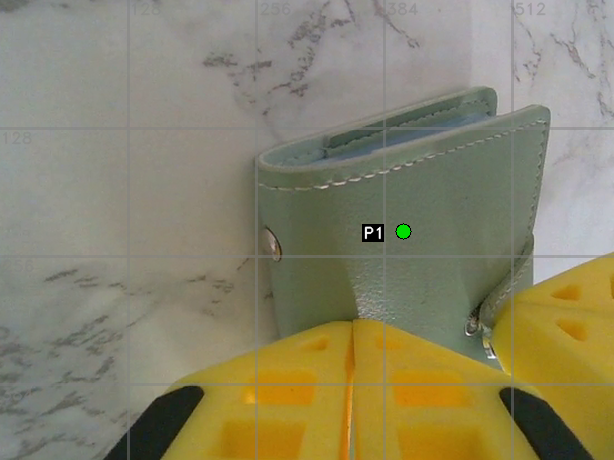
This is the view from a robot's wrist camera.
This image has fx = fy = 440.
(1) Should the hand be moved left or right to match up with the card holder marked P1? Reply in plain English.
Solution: Right, that's it.
